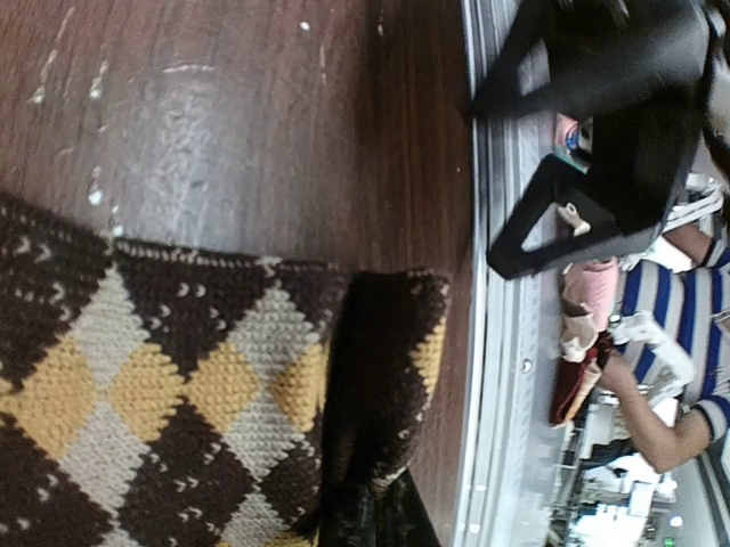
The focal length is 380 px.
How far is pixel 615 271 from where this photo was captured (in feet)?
1.366

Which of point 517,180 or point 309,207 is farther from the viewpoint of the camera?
point 517,180

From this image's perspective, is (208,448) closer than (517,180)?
Yes

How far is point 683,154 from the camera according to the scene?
0.336 feet

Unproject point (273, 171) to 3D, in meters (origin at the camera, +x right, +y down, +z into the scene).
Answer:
(-0.021, -0.023, 0.073)

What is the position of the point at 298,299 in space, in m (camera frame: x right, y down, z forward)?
(-0.013, 0.002, 0.066)

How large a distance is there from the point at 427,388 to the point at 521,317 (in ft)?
0.554

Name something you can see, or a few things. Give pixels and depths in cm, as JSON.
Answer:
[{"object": "metal rail", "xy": [491, 343], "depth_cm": 18.7}]

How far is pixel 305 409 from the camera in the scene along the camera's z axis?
2.57 inches

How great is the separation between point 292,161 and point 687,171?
14.4 centimetres

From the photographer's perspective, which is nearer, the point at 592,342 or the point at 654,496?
the point at 592,342

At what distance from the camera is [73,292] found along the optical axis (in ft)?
0.125

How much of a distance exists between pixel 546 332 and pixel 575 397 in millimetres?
119

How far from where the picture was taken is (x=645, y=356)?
30.67 inches

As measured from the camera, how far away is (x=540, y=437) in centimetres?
33.6

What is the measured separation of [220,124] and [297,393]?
0.050 m

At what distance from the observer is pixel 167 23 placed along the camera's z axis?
1.95 inches

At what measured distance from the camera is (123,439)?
0.043 meters
